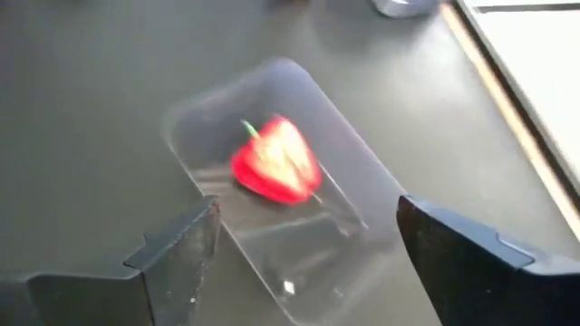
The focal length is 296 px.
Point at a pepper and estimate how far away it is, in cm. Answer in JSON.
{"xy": [275, 163], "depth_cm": 25.2}
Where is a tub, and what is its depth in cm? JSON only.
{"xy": [353, 204], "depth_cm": 32.2}
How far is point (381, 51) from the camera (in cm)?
41.5
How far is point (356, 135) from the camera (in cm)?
35.6
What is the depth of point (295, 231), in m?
0.297
